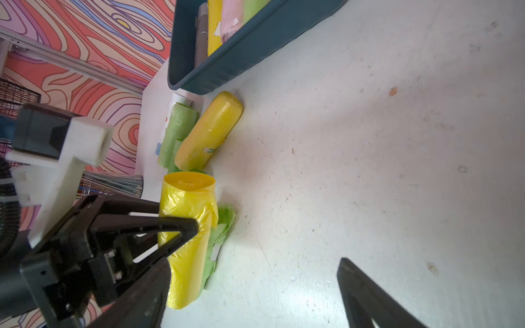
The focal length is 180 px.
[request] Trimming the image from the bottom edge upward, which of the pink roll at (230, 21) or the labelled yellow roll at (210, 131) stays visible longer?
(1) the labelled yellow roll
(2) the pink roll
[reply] 2
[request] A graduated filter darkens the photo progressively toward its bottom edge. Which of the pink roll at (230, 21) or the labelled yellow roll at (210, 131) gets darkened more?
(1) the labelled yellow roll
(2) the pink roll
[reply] 1
